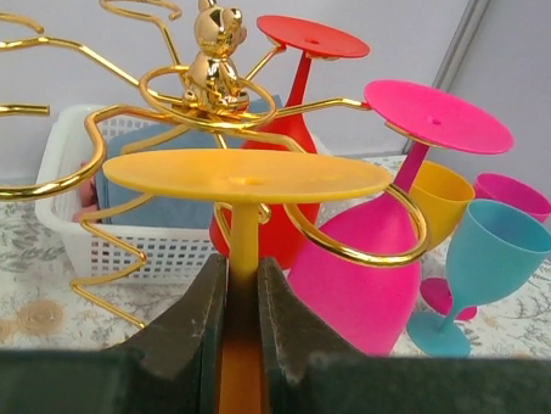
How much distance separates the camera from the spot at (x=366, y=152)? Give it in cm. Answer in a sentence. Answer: Along the camera's viewing axis, the spot at (x=366, y=152) is 96.7 centimeters out.
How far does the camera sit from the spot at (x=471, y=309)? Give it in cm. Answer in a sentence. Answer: The z-distance from the camera to the spot at (x=471, y=309) is 61.2 centimeters.
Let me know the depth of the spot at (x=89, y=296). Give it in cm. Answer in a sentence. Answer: Looking through the camera, the spot at (x=89, y=296) is about 47.0 centimeters away.
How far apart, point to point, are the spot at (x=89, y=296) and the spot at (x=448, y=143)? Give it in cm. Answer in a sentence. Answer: A string stretched from the spot at (x=89, y=296) to the spot at (x=448, y=143) would measure 38.8 centimeters.
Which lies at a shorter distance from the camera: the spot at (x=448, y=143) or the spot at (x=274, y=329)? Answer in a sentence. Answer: From the camera's viewpoint, the closer of the spot at (x=448, y=143) and the spot at (x=274, y=329) is the spot at (x=274, y=329).
